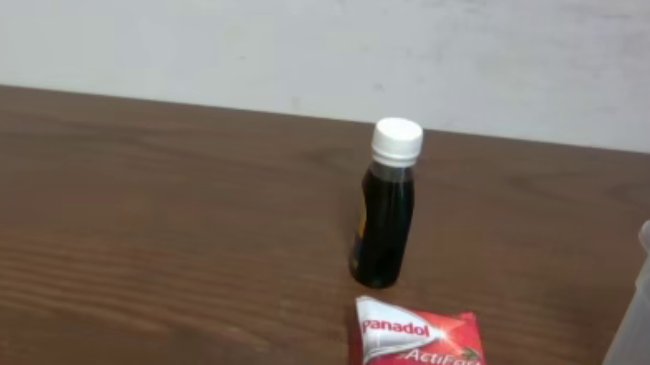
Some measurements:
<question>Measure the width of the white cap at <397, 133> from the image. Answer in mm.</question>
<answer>29 mm, roughly.</answer>
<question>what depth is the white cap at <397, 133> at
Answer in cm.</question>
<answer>About 32.1 cm from the camera.</answer>
